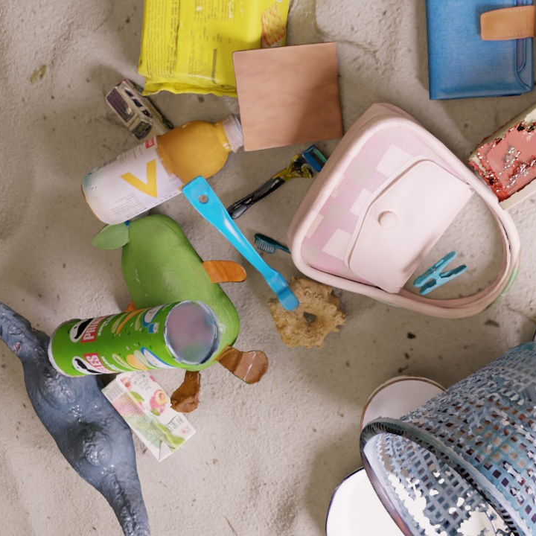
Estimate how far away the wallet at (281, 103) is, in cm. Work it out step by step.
Opposite edges: (237, 100), (339, 89)
Actual span parallel to the image plane ≈ 10.6 cm
Span in the image = √((339 − 237)² + (100 − 89)²) = 103 px
Focal length ≈ 680 px
Distance from the camera = focal length × actual span ÷ span in the image = 680 × 10.6 ÷ 103 = 70.0 cm
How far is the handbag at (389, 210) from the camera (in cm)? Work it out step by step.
Opposite edges: (321, 170), (503, 291)
Actual span parallel to the image plane ≈ 23.0 cm
Span in the image = √((503 − 321)² + (291 − 170)²) = 219 px
Distance from the camera = focal length × actual span ÷ span in the image = 680 × 23.0 ÷ 219 = 71.4 cm
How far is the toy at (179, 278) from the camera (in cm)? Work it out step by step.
Opposite edges: (105, 225), (195, 408)
Actual span parallel to the image plane ≈ 24.2 cm
Span in the image = √((195 − 105)² + (408 − 225)²) = 204 px
Distance from the camera = focal length × actual span ÷ span in the image = 680 × 24.2 ÷ 204 = 80.7 cm
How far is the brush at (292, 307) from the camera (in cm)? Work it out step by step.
Opposite edges: (200, 175), (315, 346)
Actual span parallel to the image plane ≈ 22.2 cm
Span in the image = √((315 − 200)² + (346 − 175)²) = 206 px
Distance from the camera = focal length × actual span ÷ span in the image = 680 × 22.2 ÷ 206 = 73.3 cm
